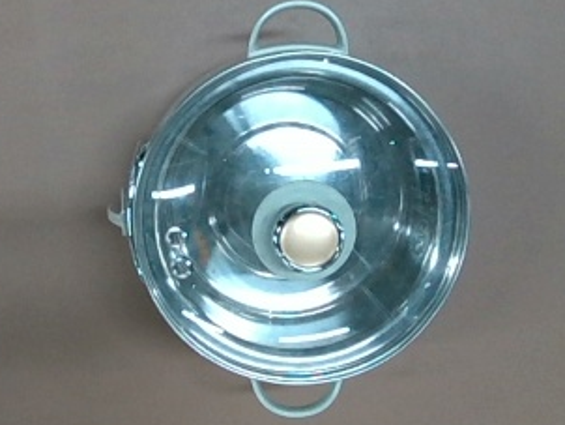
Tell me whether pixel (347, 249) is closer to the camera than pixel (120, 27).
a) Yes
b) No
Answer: a
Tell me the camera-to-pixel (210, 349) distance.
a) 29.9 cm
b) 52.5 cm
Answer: b
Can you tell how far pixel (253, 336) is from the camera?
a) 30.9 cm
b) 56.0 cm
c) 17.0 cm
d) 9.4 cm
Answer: b
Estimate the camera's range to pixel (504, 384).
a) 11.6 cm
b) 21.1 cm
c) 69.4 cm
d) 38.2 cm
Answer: c
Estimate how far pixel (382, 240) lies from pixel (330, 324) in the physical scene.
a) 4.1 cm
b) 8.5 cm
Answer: b
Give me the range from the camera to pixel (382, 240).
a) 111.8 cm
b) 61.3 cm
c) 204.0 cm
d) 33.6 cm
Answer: b
